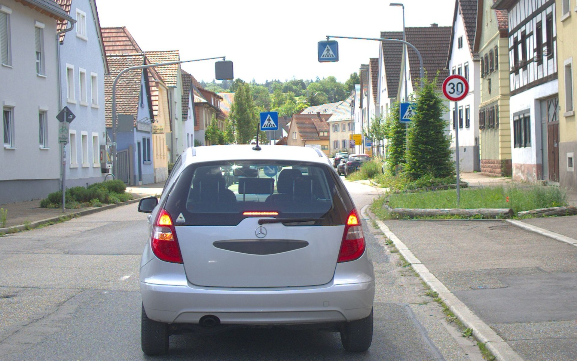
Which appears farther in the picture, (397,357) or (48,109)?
(48,109)

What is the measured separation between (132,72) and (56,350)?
1524 inches

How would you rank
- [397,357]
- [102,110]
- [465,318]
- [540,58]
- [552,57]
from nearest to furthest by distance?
[397,357] → [465,318] → [552,57] → [540,58] → [102,110]

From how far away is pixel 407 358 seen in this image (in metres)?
7.67

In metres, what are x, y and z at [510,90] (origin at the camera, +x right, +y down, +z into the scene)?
(9.87, -3.76, 45.35)

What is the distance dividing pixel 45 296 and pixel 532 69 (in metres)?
30.4

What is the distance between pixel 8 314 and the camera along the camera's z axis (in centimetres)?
992

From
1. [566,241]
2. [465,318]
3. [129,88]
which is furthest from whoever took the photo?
[129,88]

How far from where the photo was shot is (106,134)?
44.3 metres

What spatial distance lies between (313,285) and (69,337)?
2428mm

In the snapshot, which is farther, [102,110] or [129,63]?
[129,63]

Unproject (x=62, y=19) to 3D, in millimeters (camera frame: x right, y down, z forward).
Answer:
(-8094, -5636, 37225)

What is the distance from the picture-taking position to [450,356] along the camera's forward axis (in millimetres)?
7901

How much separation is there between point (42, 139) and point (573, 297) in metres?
26.6

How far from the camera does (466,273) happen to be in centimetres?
1282

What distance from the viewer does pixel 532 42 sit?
3839 cm

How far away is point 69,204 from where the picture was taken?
29793 mm

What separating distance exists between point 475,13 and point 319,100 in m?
20.9

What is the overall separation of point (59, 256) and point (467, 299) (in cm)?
733

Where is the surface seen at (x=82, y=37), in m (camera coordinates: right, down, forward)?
(-8.04, -5.46, 40.61)

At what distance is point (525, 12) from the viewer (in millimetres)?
39842

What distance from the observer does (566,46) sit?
105ft
